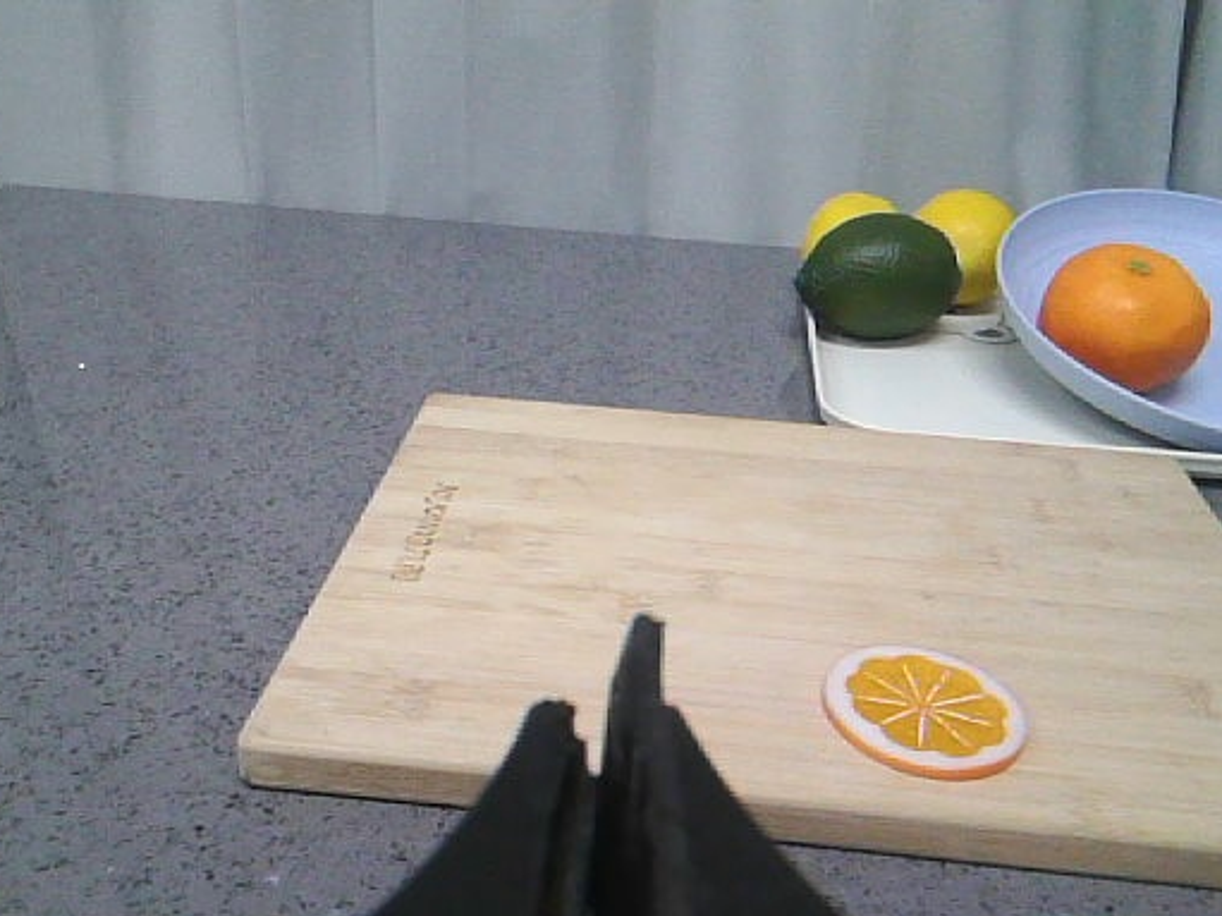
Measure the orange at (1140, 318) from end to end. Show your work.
True size ≈ 7.7 cm
Edge pixels: (1061, 268), (1199, 355)
Size in pixels = √((1199 − 1061)² + (355 − 268)²) = 163 px
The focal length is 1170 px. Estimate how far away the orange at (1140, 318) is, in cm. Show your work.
Depth = focal length × true size / size in pixels = 1170 × 7.7 / 163 = 55.3 cm
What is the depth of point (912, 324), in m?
0.634
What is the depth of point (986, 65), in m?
0.736
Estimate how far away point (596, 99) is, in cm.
76.5
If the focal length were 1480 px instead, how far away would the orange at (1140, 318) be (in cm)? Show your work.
Depth = focal length × true size / size in pixels = 1480 × 7.7 / 163 = 69.9 cm
